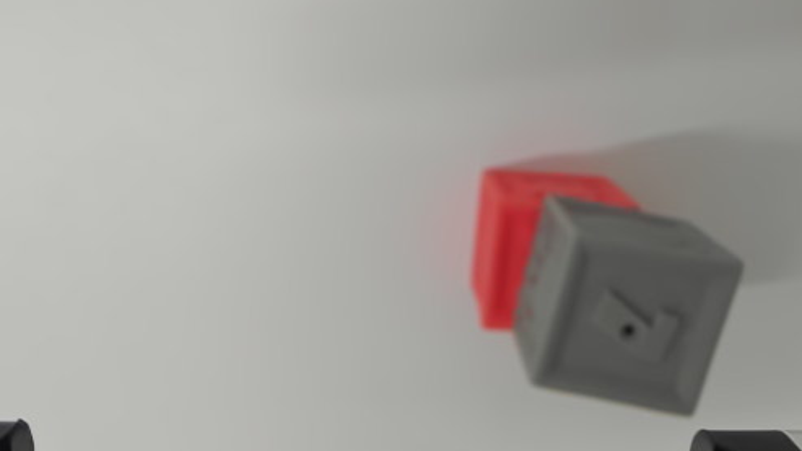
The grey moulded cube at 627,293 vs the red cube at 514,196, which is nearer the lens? The grey moulded cube
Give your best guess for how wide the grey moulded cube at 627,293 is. 6.9 cm
